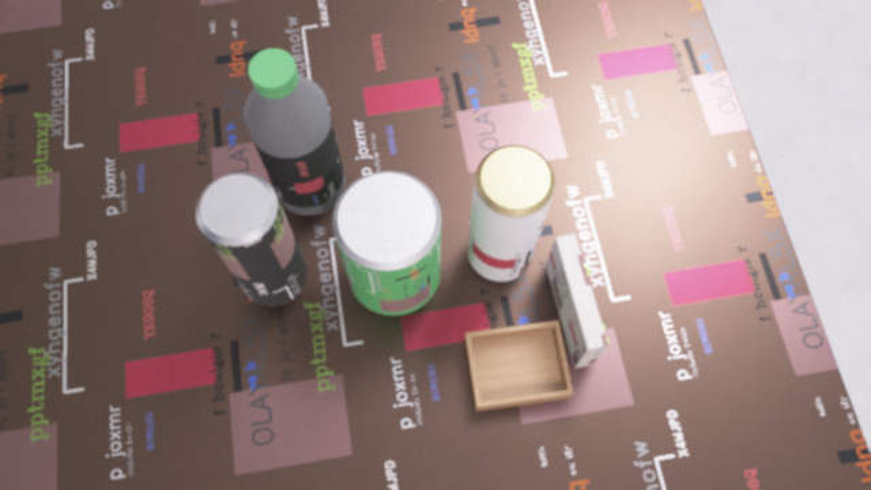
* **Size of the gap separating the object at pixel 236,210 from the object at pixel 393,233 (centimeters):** 3.3 cm
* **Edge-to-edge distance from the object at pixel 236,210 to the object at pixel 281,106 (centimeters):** 3.0 cm
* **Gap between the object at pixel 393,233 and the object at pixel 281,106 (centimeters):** 4.2 cm
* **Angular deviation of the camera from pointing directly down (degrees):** 22 degrees
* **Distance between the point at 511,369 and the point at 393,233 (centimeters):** 15.2 cm
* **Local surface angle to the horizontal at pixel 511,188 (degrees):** 0 degrees
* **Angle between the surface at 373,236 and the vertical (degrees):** 90 degrees
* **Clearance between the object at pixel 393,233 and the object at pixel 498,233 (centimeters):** 2.4 cm
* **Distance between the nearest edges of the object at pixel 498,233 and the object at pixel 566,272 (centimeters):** 1.1 cm
